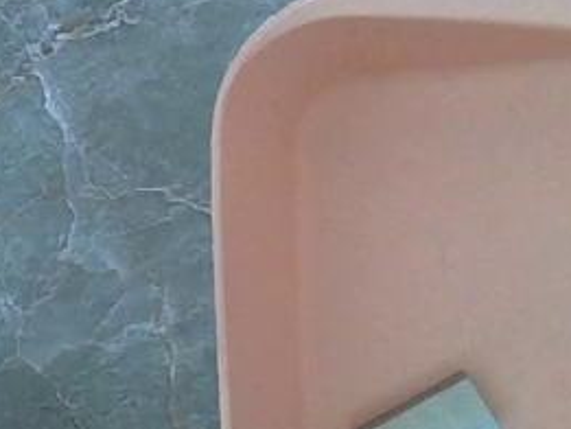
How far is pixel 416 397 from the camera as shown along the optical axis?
0.538 feet

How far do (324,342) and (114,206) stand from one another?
0.050 metres

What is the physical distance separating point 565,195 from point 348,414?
0.056 metres

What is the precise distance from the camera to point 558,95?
16.1cm

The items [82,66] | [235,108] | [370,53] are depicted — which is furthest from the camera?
[82,66]

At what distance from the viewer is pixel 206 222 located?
6.71 inches

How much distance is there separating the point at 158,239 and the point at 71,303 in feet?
0.076

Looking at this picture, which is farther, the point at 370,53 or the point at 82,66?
the point at 82,66

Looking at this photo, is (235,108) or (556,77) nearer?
(235,108)

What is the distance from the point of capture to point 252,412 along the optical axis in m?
0.143

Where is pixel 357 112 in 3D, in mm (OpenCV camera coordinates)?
(13, -19, 165)

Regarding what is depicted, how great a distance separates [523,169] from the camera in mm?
162

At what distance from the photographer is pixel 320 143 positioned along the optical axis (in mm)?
166

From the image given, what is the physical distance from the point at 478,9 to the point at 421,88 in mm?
29

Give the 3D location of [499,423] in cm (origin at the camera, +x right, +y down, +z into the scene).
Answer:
(3.9, 3.9, 16.3)

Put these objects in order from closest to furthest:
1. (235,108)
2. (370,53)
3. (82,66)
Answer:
(235,108)
(370,53)
(82,66)

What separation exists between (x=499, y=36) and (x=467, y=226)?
3.5 cm

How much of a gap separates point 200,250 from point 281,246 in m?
0.019

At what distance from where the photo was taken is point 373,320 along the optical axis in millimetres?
165

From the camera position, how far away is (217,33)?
0.170m

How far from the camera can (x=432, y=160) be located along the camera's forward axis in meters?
0.164

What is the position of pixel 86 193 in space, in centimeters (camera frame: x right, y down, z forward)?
(-4.1, -0.4, 17.3)

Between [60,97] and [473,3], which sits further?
[60,97]
